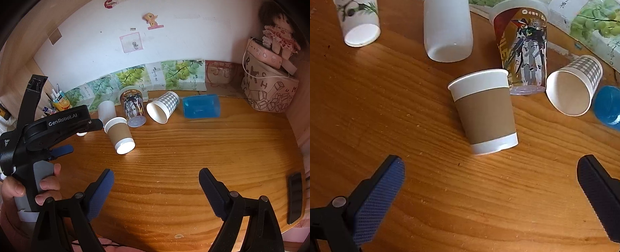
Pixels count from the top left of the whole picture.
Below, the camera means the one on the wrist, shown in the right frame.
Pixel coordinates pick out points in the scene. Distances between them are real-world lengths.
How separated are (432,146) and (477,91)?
0.297 feet

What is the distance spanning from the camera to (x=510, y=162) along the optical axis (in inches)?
10.33

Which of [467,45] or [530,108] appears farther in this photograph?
[530,108]

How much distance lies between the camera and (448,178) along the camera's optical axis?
0.809ft

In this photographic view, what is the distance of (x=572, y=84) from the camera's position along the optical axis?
256 millimetres

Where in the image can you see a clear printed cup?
(523,47)

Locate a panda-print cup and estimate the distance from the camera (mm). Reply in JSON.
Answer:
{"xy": [357, 12], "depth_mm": 213}

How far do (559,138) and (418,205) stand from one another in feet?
0.700

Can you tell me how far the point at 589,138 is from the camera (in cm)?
28.9

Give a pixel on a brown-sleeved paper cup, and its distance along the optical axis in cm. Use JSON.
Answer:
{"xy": [485, 111], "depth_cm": 21.1}

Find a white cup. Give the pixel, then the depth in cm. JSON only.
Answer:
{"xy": [447, 26], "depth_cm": 23.3}

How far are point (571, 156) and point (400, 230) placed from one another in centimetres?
25.3

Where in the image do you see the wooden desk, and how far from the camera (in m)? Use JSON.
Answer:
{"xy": [320, 108], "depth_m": 0.235}

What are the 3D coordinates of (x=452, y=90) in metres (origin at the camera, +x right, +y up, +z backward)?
(-0.014, 0.038, -0.226)

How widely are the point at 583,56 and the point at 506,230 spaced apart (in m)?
0.279

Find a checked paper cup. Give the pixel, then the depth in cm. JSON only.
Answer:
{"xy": [574, 84], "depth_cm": 25.2}

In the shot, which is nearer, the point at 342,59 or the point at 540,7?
the point at 540,7

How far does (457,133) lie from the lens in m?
0.260

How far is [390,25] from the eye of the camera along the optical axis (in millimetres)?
278

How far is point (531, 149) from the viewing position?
27.1cm

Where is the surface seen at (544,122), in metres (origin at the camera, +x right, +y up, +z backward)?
(0.113, 0.004, -0.282)

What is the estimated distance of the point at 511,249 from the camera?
0.236 meters
